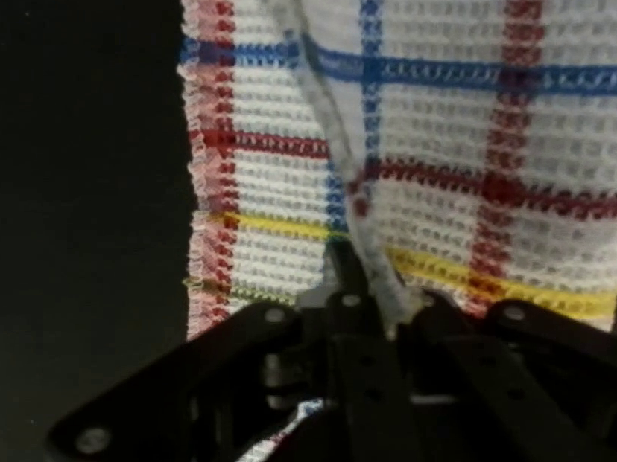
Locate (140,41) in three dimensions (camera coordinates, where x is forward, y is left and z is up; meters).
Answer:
(0.183, 0.057, 0.065)

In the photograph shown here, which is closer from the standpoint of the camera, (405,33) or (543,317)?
(543,317)

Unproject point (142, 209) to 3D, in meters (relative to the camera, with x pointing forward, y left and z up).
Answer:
(0.202, 0.063, 0.008)

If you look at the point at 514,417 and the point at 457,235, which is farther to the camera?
the point at 457,235

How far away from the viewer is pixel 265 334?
0.113 m

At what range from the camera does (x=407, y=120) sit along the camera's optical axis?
0.531 ft

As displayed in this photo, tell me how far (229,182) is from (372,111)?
0.178 ft

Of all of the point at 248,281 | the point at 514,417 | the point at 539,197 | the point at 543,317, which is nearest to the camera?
the point at 514,417

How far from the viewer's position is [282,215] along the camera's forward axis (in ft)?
0.608

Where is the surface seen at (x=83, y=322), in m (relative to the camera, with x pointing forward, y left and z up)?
(0.226, 0.096, -0.039)

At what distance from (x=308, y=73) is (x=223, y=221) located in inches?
2.29

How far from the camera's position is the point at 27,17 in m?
0.191

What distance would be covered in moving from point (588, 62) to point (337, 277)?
0.260ft

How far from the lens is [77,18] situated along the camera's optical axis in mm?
187

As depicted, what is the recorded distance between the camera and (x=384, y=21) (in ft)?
0.509

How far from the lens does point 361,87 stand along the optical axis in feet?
0.542

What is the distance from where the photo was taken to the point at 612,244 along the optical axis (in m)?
0.147

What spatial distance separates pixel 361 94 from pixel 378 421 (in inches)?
4.29

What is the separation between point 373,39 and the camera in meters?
0.158

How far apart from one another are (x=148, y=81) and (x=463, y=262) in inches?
4.73

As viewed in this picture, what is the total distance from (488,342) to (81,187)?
0.162 meters

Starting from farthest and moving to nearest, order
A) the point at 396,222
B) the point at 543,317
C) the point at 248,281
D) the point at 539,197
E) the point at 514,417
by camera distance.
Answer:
1. the point at 248,281
2. the point at 396,222
3. the point at 539,197
4. the point at 543,317
5. the point at 514,417

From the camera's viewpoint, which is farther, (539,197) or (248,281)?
(248,281)
